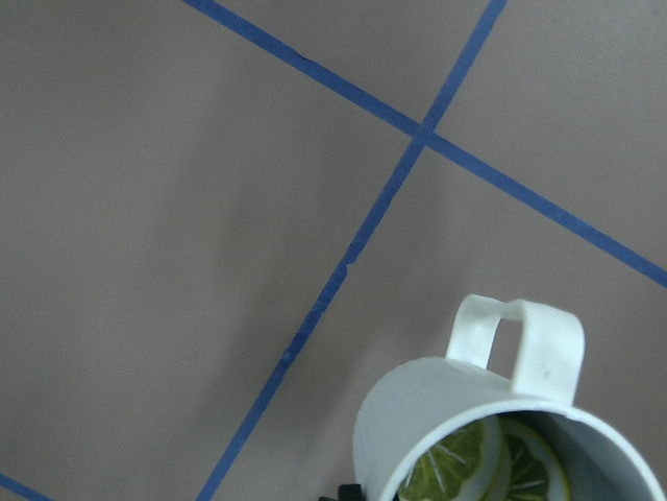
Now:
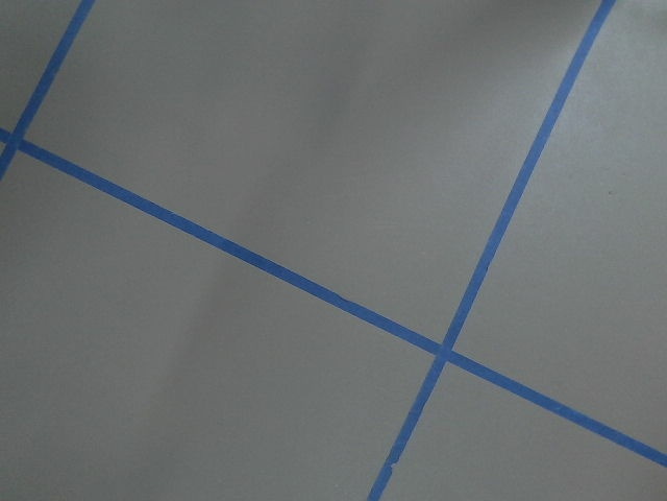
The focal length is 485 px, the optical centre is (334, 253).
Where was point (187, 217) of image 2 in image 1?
out of view
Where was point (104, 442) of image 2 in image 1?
[14, 212]
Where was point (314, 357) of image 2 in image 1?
[259, 128]
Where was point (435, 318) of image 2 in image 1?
[416, 88]
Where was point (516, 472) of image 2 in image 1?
[495, 286]
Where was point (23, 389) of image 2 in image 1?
out of view
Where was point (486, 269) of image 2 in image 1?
[490, 25]
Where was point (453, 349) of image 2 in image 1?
[435, 131]
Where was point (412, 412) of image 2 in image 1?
[376, 205]
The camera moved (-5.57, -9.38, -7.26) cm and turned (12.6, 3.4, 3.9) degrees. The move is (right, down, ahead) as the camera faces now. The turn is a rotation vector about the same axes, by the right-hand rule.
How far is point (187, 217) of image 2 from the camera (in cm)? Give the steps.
Same point in image 1: out of view, so can't triangulate
Depth ≈ 40.4 cm
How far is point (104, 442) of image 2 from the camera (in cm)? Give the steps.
Same point in image 1: (14, 212)
Lens distortion: small
Corrected for the turn = (14, 212) rotated by (-12.6, -3.4, -3.9) degrees = (-31, 344)
Shift in x = -31 - 104 = -135 px
Pixels from centre = -31 - 334 = -365 px
Depth = (focal length × move right - pixels from centre × move ahead) / shift = (485 × (-5.57) - (-365) × (-7.26)) / (-135) = (-2701.45 - 2649.9) / (-135) = -5351.35 / (-135) = 39.6 cm
